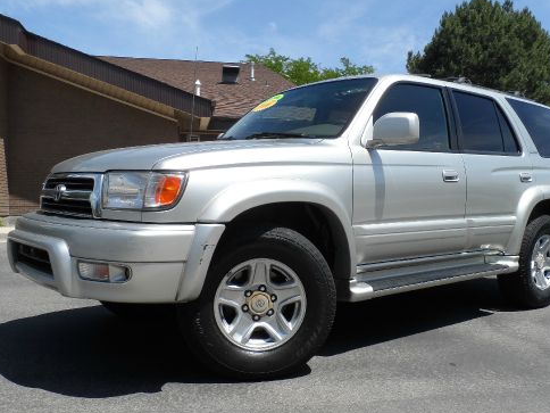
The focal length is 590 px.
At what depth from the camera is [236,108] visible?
17850mm

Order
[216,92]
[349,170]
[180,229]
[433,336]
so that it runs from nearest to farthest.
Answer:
[180,229] → [349,170] → [433,336] → [216,92]

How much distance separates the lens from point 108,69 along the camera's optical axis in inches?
530

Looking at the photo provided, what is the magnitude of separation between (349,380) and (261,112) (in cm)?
234

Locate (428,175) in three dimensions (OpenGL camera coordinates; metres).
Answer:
(1.10, 0.22, -4.20)

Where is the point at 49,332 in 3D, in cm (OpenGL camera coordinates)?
(-162, -91, -426)

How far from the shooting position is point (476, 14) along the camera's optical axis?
3204cm

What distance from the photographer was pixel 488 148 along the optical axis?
4957 millimetres

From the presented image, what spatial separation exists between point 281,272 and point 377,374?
0.85 meters

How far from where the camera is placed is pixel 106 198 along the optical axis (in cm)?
318

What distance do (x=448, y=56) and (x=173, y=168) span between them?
31.1m

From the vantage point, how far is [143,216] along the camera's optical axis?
304 cm

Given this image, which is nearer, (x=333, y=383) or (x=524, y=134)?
(x=333, y=383)

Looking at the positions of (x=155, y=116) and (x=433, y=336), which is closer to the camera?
(x=433, y=336)

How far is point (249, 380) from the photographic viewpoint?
131 inches

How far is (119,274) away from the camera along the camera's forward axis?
2969 millimetres

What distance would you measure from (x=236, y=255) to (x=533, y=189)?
10.7ft

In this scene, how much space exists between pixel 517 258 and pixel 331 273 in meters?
2.39

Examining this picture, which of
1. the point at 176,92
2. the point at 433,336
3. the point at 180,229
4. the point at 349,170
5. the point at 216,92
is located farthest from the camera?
the point at 216,92

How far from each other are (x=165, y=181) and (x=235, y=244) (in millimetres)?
508

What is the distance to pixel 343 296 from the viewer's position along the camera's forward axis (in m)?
3.70

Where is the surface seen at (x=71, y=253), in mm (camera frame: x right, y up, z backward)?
(-1061, -243, -3090)

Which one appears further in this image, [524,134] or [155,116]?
[155,116]
